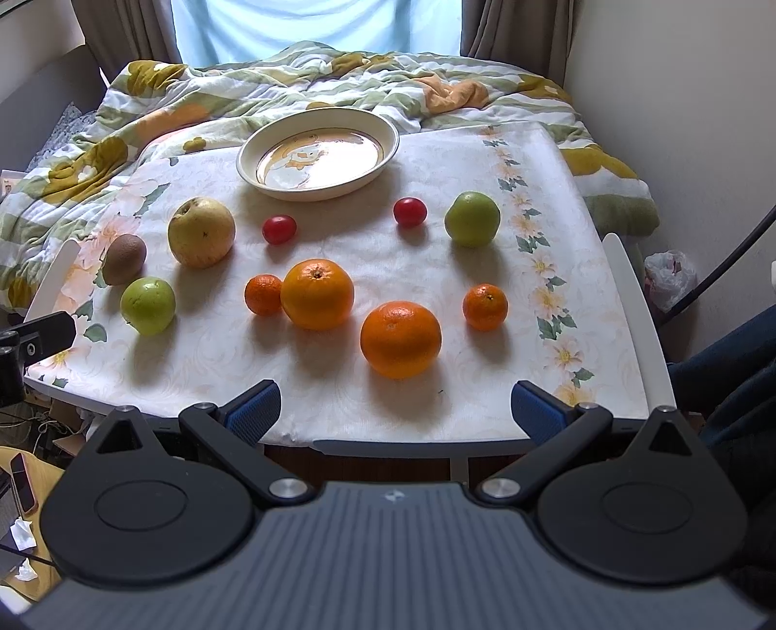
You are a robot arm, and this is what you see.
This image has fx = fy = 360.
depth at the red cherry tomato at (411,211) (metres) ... 0.338
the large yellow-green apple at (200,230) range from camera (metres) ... 0.291
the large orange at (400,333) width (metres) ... 0.056
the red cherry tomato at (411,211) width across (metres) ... 0.032
